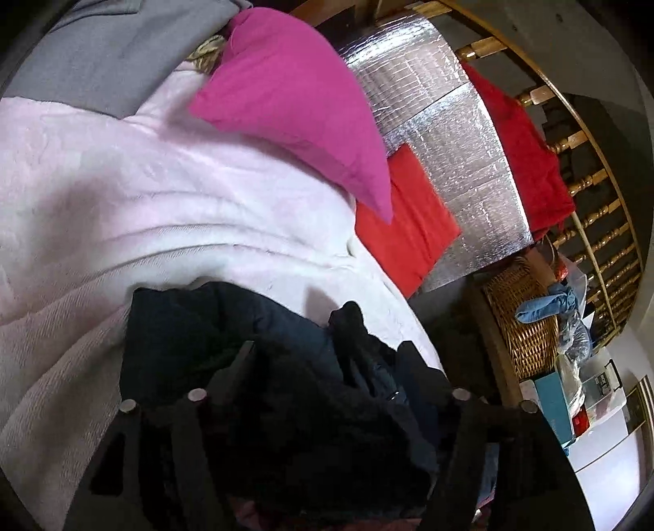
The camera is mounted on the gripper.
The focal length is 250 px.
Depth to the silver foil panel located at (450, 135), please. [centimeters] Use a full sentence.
From the viewpoint of this photo, the silver foil panel located at (450, 135) is 66.0 cm away.
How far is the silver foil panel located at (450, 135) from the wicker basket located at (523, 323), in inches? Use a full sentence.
The 3D distance between the silver foil panel located at (450, 135) and the wicker basket located at (523, 323) comes to 26.4 in.
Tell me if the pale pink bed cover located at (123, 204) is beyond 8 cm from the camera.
yep
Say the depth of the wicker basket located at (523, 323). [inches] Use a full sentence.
Measured from the camera, the wicker basket located at (523, 323) is 25.3 in away.
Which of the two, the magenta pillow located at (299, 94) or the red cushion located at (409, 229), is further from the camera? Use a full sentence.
Between the magenta pillow located at (299, 94) and the red cushion located at (409, 229), the more distant from the lens is the red cushion.
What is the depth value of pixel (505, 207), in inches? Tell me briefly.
From the lens, pixel (505, 207) is about 29.9 in away.
